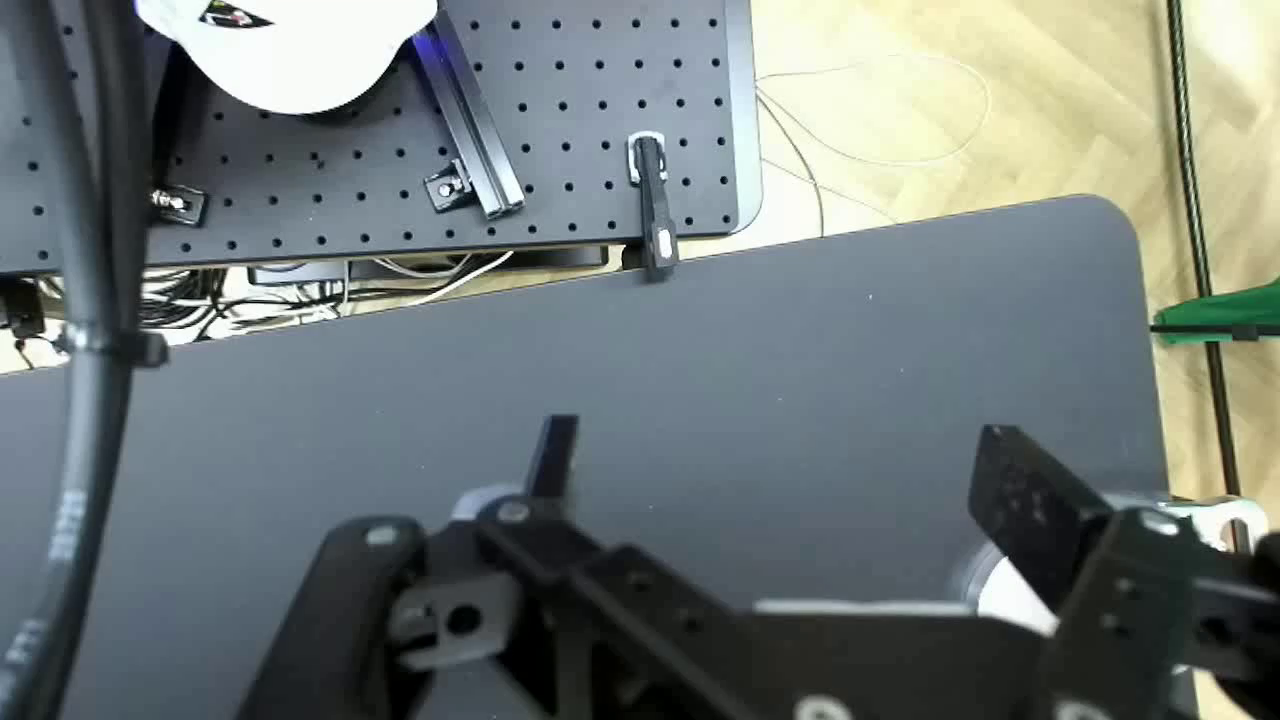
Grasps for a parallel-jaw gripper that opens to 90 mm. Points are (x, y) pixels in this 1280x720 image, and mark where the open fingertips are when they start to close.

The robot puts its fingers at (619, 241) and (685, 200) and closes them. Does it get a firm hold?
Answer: Yes

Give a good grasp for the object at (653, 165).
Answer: [[625, 204], [676, 200]]

